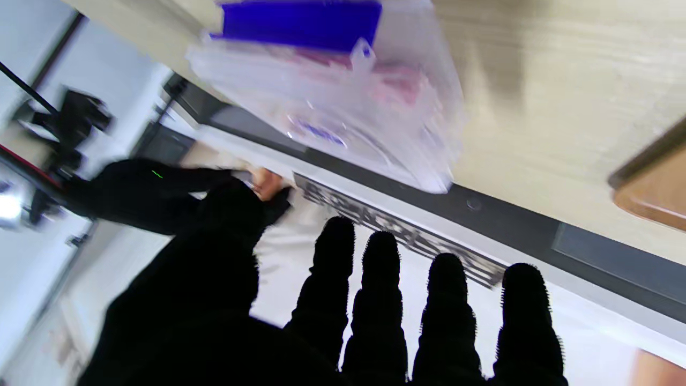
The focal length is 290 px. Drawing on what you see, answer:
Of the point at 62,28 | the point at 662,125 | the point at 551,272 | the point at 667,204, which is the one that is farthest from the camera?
the point at 62,28

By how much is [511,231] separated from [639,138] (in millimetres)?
339

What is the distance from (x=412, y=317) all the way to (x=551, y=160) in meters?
0.332

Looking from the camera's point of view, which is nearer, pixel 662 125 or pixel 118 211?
pixel 662 125

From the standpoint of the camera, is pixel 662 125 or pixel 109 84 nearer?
pixel 662 125

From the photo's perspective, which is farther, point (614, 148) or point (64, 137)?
point (64, 137)

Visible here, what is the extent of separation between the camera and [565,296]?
42.1 centimetres

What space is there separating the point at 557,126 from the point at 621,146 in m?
0.037

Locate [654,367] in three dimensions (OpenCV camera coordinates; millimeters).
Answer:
(391, 223, 365)

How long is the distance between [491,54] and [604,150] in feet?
0.347

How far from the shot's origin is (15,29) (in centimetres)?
72.6

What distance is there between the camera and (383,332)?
0.119m

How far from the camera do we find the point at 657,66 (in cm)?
11.9

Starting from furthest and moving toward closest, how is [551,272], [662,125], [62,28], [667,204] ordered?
[62,28] → [551,272] → [667,204] → [662,125]

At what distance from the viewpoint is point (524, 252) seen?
45.7 cm

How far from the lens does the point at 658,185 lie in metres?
0.186

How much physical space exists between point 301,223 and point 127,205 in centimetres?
37.7

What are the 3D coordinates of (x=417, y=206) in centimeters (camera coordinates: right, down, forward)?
(12.4, 2.1, 54.1)

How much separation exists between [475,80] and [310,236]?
0.460 m

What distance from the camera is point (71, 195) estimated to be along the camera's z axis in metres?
0.245

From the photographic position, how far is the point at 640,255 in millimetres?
400

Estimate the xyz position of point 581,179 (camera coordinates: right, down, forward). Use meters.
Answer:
(0.191, -0.012, 0.240)

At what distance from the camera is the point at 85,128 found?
0.264 meters
